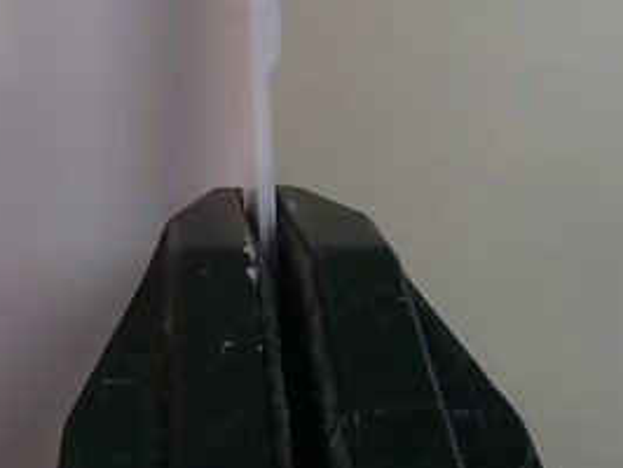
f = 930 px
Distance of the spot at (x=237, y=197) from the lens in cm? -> 10.2
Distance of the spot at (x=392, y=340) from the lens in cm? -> 7.4
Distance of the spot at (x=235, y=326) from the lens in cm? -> 7.3
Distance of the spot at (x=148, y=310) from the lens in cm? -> 7.5
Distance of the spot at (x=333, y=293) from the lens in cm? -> 7.8
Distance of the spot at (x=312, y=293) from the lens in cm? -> 7.9
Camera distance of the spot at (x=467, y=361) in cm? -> 7.6
